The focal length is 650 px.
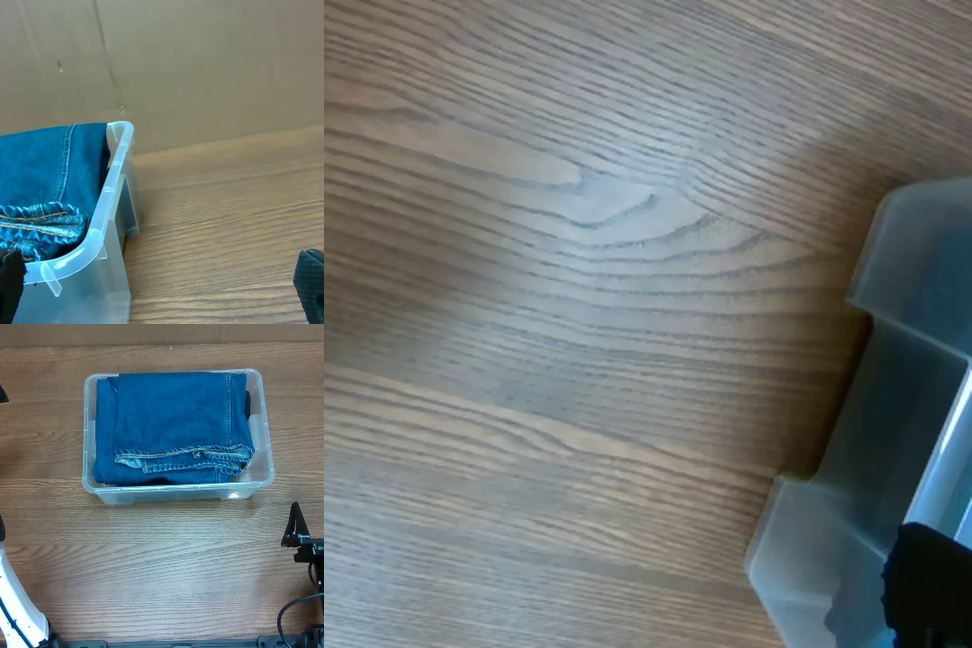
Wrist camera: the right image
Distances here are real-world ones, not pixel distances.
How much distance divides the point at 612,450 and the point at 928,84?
24.7 cm

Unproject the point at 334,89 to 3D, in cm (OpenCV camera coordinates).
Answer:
(-13.4, -10.1, 26.3)

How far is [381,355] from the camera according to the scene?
292mm

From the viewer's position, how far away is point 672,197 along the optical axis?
31.8cm

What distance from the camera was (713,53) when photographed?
1.014 feet

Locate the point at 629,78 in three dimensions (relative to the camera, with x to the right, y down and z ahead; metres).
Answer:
(-0.010, -0.113, 0.300)

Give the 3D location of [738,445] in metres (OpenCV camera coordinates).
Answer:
(0.048, 0.065, 0.360)

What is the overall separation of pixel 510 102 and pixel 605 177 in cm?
5.5

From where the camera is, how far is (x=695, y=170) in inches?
12.55

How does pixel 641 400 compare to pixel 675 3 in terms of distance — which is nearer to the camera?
pixel 675 3

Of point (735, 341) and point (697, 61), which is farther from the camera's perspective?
point (735, 341)

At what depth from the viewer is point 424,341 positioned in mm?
297

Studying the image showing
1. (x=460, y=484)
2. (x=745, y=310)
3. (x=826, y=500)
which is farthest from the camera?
(x=826, y=500)

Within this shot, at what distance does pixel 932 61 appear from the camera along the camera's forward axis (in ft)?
1.128

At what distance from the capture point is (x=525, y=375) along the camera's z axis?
31.6 centimetres

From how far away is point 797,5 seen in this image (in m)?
0.316

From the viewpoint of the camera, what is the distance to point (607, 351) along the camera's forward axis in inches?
12.81

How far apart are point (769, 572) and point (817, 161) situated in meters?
0.229

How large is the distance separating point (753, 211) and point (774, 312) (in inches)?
2.16

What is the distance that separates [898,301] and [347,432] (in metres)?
0.274

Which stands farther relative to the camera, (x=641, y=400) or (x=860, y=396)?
(x=860, y=396)

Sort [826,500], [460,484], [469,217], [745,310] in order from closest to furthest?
1. [469,217]
2. [460,484]
3. [745,310]
4. [826,500]

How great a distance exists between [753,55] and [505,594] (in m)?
0.300
